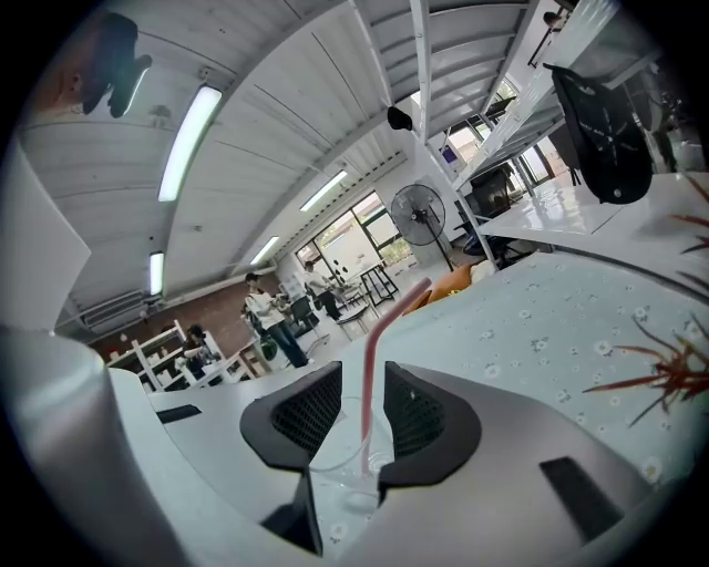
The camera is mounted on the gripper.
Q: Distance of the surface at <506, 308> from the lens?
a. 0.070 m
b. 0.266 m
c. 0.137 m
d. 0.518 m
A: b
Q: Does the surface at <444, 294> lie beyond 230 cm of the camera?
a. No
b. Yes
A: a
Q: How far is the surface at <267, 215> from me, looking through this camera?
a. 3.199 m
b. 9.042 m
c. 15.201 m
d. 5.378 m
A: a
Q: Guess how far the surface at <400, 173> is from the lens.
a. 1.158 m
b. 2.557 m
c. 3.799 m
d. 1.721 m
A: c
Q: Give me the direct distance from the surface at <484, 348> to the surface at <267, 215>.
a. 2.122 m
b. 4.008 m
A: b
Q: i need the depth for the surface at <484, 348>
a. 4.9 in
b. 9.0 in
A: b
